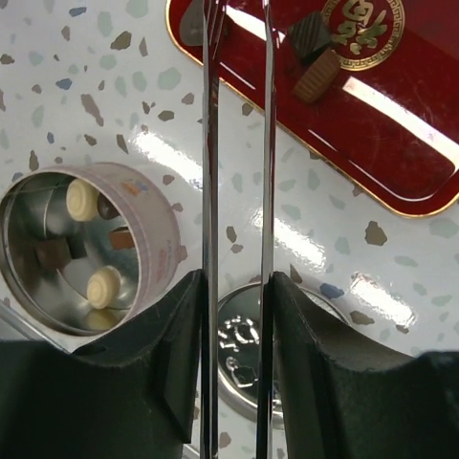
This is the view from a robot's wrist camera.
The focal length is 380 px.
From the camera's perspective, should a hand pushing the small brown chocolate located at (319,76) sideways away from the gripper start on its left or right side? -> left
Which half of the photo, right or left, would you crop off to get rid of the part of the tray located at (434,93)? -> right
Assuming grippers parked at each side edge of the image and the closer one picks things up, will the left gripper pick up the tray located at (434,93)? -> no
